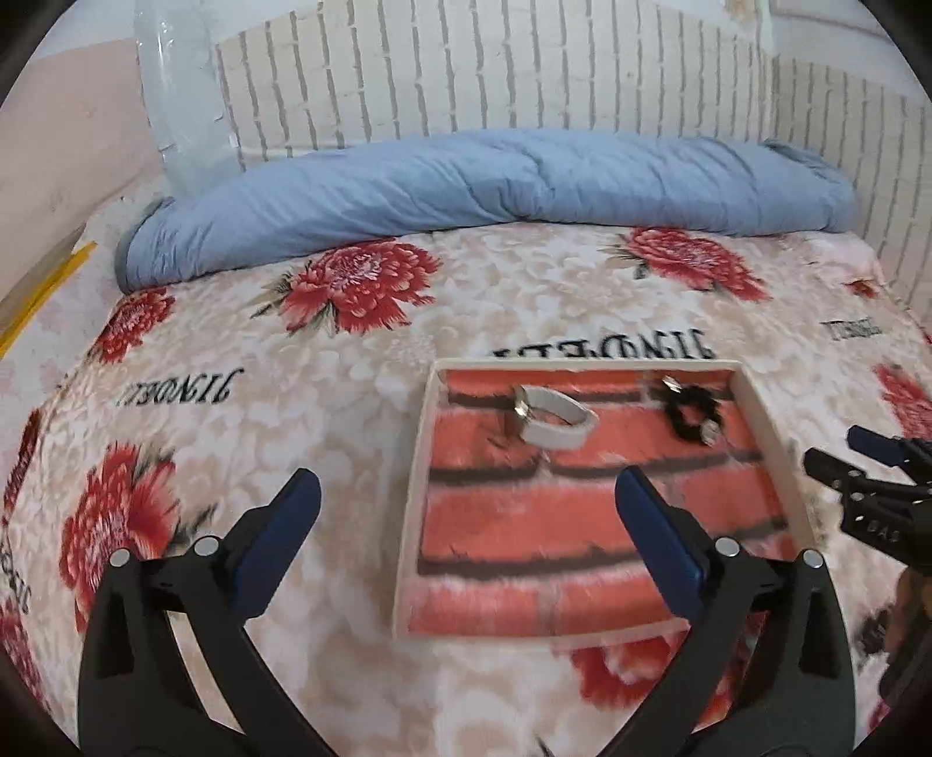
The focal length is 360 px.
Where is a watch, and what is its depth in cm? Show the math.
Location: (568, 435)
Edge pixels: (513, 408), (589, 431)
Size in pixels = sqrt((589 - 513)^2 + (431 - 408)^2) = 79 px
Actual size: about 6.6 cm
Distance = focal length * actual size / size in pixels = 360 * 6.6 / 79 = 30.1 cm
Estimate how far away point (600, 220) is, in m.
0.614
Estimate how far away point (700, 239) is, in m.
0.596
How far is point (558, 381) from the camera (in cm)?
34.1
